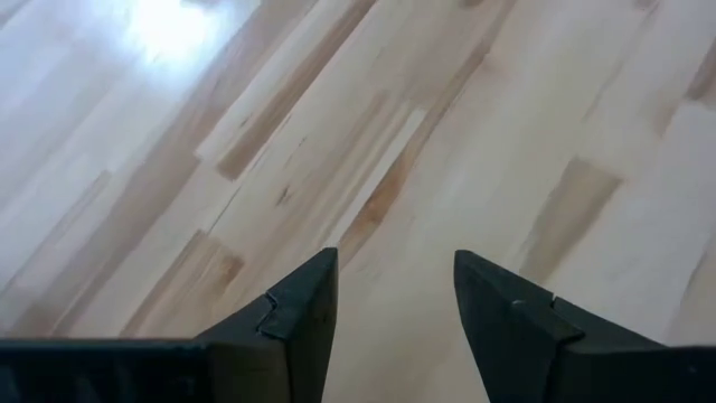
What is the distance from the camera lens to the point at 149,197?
26.6cm

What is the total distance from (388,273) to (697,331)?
6.67 inches

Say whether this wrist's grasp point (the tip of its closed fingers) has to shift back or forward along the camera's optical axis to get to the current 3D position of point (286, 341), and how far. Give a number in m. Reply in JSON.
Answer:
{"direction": "back", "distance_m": 0.052}

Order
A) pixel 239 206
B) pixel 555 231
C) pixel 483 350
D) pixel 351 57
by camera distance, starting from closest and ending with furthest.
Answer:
pixel 483 350 < pixel 555 231 < pixel 239 206 < pixel 351 57

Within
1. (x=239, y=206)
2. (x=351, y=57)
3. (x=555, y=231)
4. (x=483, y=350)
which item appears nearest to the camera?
(x=483, y=350)

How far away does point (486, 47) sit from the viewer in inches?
10.35

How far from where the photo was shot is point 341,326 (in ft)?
0.723

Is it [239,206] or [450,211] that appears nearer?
[450,211]

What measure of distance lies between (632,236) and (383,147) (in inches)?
6.35

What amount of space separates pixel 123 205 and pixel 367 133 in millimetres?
188

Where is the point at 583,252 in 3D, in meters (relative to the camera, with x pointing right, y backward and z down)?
(0.132, -0.213, 0.028)

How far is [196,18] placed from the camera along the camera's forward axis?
12.25 inches

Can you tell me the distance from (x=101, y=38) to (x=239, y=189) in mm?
210

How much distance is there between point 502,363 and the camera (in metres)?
0.076

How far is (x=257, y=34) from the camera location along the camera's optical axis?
11.66 inches

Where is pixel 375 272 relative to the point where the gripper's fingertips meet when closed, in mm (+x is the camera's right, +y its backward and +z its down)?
(-1, -117, 23)

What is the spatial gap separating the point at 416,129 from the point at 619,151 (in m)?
0.129

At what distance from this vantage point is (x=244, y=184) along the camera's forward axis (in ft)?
0.846

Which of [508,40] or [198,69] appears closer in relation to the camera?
[508,40]

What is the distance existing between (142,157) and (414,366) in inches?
9.72

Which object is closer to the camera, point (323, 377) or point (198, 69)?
point (323, 377)

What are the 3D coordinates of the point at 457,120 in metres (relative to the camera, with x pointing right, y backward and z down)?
(0.066, -0.249, -0.058)

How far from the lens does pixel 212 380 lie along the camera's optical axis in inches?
1.40

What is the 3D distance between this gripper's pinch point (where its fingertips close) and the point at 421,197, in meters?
0.133

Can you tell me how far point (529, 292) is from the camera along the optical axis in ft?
0.244

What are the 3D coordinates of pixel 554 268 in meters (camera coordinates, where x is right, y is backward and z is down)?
(0.115, -0.213, 0.038)

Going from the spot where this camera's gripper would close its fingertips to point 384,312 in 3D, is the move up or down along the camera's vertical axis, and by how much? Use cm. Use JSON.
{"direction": "down", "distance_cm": 4.6}
